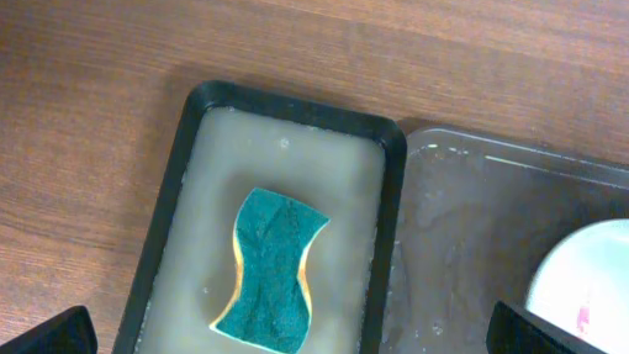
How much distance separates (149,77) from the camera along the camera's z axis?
1.223 ft

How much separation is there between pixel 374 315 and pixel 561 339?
0.840 feet

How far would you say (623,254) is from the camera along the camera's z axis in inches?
14.96

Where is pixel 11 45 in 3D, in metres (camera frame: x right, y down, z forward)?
(-0.286, -0.125, 0.363)

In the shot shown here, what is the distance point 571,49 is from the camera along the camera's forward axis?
17.63 inches

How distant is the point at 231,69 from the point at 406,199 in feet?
0.678

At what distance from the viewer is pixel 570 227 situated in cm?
38.4

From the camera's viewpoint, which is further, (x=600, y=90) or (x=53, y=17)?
(x=600, y=90)

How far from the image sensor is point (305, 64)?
39.9 centimetres

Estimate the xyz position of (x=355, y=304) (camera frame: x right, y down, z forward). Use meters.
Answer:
(0.034, 0.106, 0.335)

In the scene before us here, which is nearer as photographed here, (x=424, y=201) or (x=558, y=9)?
(x=424, y=201)

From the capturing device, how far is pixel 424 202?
1.219 ft

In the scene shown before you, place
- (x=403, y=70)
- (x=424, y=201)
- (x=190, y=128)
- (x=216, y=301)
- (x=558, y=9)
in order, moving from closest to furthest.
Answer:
(x=216, y=301) → (x=190, y=128) → (x=424, y=201) → (x=403, y=70) → (x=558, y=9)

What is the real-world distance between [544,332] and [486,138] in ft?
1.120

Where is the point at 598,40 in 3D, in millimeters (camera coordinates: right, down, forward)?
(314, -151, 457)

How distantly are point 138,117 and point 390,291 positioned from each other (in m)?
0.273

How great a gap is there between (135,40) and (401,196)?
29.5 centimetres

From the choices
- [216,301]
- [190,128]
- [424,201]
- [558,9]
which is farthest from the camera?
[558,9]

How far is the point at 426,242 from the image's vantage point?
361 mm

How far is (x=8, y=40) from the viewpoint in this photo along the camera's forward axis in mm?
364

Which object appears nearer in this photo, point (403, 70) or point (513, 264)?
point (513, 264)

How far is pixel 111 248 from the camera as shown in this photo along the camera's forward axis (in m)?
0.324

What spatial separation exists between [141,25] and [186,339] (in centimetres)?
29.8
